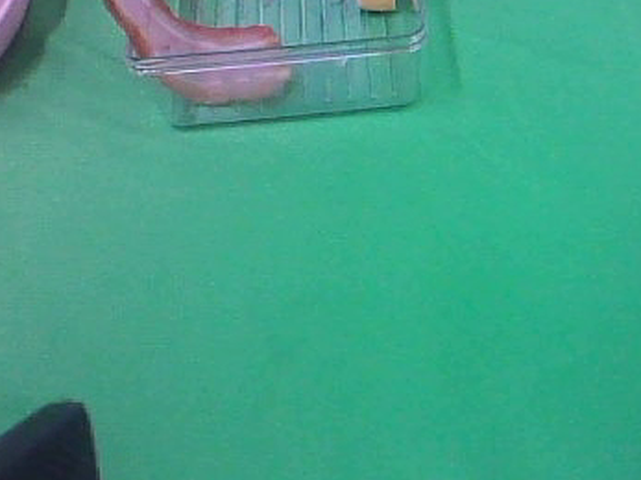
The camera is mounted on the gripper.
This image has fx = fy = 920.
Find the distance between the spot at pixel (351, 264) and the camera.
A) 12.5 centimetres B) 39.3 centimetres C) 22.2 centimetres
B
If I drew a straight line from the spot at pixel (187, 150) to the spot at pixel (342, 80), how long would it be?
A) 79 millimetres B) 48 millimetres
A
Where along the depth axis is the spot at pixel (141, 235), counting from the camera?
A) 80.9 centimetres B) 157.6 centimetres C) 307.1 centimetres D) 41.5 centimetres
D
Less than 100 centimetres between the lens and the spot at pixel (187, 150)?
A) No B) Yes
B
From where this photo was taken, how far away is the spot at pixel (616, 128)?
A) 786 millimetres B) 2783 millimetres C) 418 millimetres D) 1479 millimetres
C
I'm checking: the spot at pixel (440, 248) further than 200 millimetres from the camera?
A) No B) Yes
B
